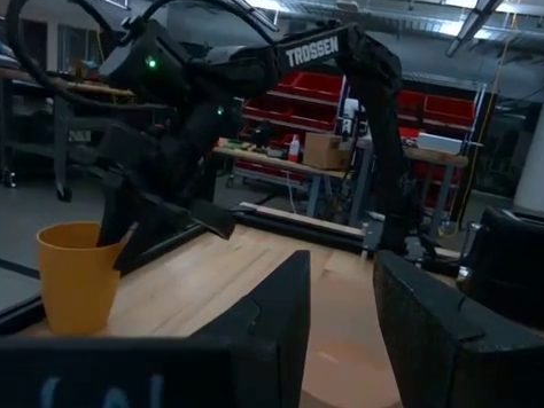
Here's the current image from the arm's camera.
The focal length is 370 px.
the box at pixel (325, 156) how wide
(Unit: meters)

~0.37 m.

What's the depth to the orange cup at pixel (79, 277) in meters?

~0.36 m.

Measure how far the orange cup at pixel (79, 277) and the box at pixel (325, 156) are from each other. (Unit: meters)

~2.61 m.

